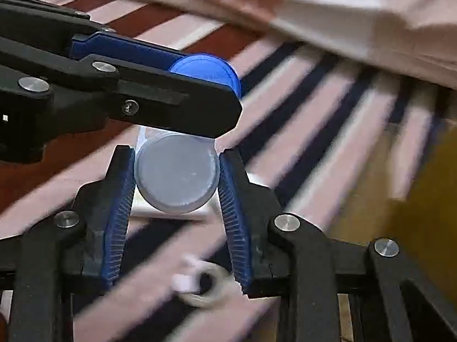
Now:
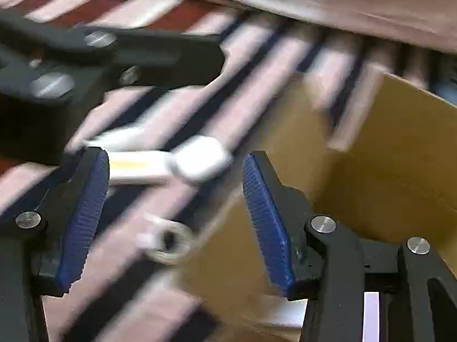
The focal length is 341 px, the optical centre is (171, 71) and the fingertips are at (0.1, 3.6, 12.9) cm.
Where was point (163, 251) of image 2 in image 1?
[197, 294]
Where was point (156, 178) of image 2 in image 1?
[196, 215]
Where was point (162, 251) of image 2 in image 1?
[197, 293]
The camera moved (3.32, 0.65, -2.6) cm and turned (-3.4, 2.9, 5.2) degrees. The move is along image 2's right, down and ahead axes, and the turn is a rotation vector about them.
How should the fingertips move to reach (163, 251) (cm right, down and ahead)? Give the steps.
Match in image 1: (197, 294)
Lens distortion: too large to triangulate
Estimated depth: about 28.6 cm
Right of the camera: about -0.7 cm
Down from the camera: about 16.8 cm
Offset = (right, down, depth) - fingertips = (-0.7, 16.8, 28.6) - (0.1, 3.6, 12.9) = (-0.8, 13.2, 15.7) cm
Between the fingers? no
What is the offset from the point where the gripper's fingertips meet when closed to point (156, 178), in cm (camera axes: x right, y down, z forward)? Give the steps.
Match in image 1: (196, 215)
Lens distortion: noticeable, but triangulation still works here
Without the rotation = (196, 215) rotated by (3.4, -2.9, -5.2) degrees = (190, 189)
Shift in x = 190 - 156 = 34 px
Pixels from centre = 190 - 171 = 19 px
Depth = (focal length * move right - pixels from centre * move ahead) / shift = (341 * 3.32 - 19 * (-2.6)) / 34 = (1132.12 - (-49.4)) / 34 = 1181.52 / 34 = 34.8 cm
Right of the camera: about -1.5 cm
Down from the camera: about 11.2 cm
Offset = (right, down, depth) - fingertips = (-1.5, 11.2, 34.8) - (0.1, 3.6, 12.9) = (-1.6, 7.6, 21.9) cm
Between the fingers? no
